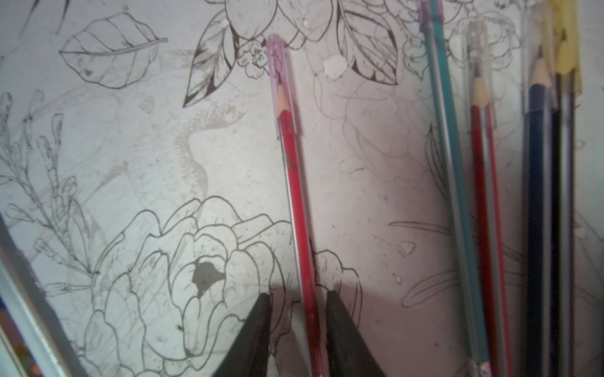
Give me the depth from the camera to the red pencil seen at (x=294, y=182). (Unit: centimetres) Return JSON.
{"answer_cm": 10.0}
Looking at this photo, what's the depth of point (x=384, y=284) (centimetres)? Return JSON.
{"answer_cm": 9.7}
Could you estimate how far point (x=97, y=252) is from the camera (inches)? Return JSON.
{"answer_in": 4.2}
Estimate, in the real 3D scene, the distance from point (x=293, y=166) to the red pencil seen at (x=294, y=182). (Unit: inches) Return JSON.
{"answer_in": 0.3}
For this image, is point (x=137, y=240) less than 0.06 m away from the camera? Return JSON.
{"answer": false}
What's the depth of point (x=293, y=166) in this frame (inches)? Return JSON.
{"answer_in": 3.9}
